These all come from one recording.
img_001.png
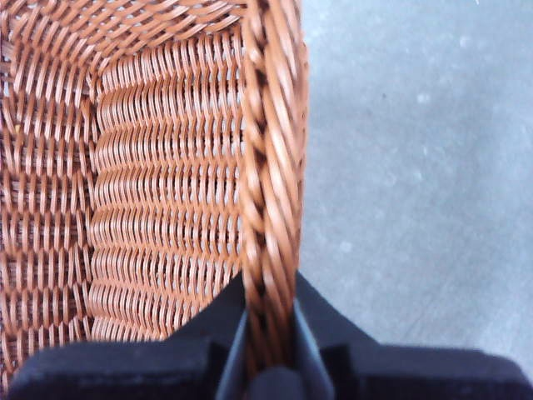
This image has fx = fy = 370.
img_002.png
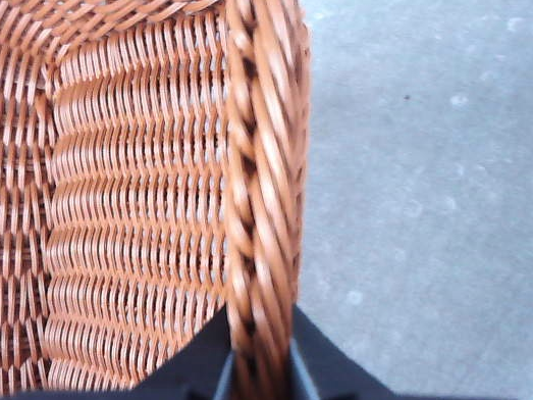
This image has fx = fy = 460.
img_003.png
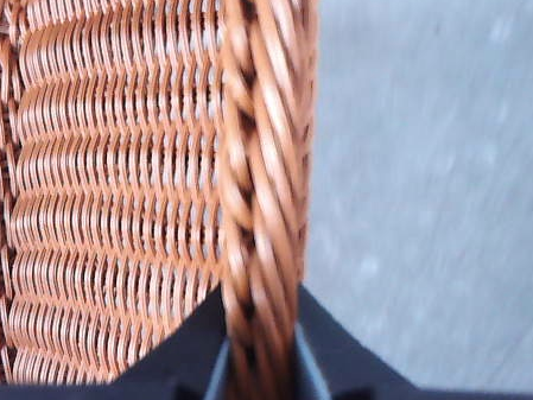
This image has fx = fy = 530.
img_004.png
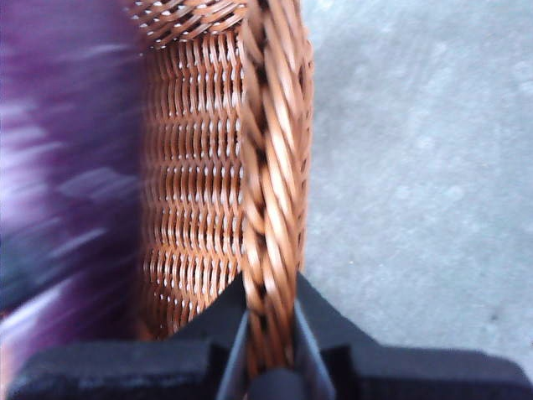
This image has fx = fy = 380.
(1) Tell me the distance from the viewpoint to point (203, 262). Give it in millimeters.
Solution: 202 millimeters
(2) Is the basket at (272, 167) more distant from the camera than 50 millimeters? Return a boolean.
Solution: true
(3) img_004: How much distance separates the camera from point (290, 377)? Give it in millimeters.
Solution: 89 millimeters
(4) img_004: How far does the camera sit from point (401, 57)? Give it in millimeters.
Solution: 285 millimeters
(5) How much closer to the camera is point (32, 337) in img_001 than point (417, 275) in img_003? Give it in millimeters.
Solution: 126 millimeters
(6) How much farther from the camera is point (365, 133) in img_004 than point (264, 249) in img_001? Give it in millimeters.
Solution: 200 millimeters
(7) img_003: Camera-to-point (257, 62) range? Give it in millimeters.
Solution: 91 millimeters
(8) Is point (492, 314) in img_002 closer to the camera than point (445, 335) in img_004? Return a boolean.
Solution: false
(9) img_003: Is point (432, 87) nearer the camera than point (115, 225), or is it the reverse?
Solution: point (115, 225)
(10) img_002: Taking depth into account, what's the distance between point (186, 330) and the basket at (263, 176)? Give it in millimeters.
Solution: 111 millimeters
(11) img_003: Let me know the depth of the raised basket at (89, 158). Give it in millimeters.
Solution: 206 millimeters
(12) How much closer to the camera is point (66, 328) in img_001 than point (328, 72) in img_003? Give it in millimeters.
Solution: 167 millimeters
